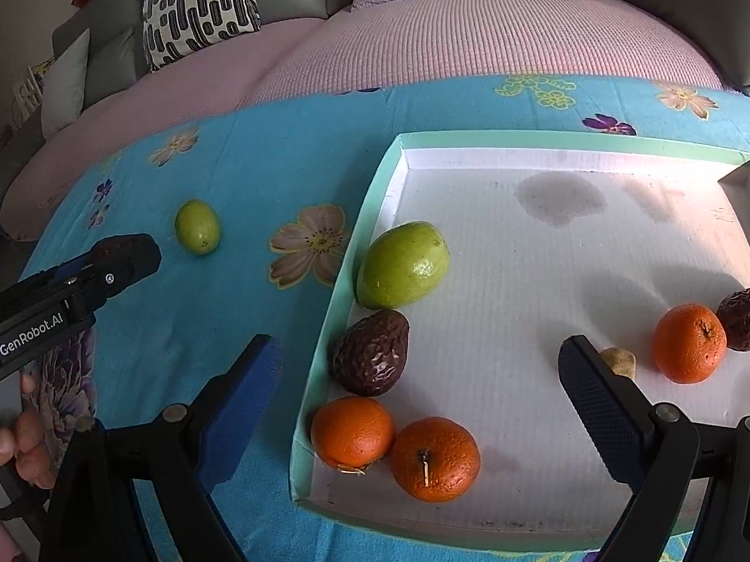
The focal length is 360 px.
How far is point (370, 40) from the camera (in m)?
0.46
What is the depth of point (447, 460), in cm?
11.4
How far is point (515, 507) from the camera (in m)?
0.12
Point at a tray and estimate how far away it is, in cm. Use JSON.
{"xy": [588, 234], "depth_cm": 19.9}
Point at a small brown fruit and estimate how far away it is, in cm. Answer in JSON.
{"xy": [621, 360], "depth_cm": 12.9}
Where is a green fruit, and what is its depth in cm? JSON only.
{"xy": [405, 263], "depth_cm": 17.1}
